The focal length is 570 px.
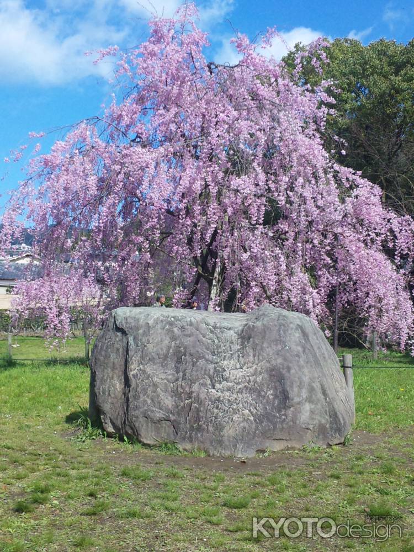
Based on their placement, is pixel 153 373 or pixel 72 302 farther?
pixel 72 302

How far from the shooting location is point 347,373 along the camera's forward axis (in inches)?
354

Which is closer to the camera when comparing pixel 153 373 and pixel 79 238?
pixel 153 373

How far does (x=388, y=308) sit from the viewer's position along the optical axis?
12.6 m

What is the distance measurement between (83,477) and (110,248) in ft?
19.7

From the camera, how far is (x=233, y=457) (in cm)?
692

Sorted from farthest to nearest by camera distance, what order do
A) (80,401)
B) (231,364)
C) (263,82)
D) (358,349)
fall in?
1. (358,349)
2. (263,82)
3. (80,401)
4. (231,364)

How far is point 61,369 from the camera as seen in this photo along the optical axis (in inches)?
537

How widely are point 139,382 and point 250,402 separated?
1426 millimetres

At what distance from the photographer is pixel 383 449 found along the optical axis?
297 inches

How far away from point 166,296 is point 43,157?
14.4ft

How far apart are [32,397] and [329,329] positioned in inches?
523

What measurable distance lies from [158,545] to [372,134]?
21031 mm

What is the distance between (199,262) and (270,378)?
526 cm

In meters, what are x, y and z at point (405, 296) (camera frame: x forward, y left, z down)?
(13.18, -4.60, 0.47)

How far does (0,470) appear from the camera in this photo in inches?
249

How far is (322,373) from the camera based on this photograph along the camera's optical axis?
7.48 m

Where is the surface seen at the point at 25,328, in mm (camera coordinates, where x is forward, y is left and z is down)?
(29812, 9481, 2756)

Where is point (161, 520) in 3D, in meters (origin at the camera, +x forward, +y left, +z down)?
(4.99, 0.40, 2.14)

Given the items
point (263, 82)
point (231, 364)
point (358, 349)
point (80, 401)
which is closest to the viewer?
point (231, 364)

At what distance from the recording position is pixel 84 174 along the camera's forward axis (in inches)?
427

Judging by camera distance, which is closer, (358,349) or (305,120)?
(305,120)

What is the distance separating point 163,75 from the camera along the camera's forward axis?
11.4 metres
